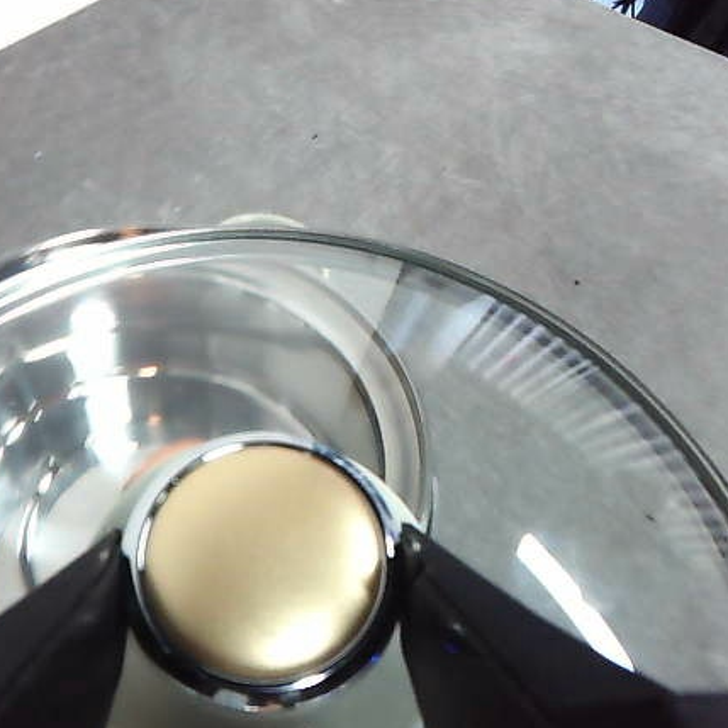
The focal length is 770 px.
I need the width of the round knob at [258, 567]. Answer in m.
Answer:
Around 0.042 m.
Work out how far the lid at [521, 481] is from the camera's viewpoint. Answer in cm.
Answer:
Around 46.7 cm.
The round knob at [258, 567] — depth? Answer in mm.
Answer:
Around 111 mm.
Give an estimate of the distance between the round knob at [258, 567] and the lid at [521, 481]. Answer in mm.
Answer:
Around 390 mm.
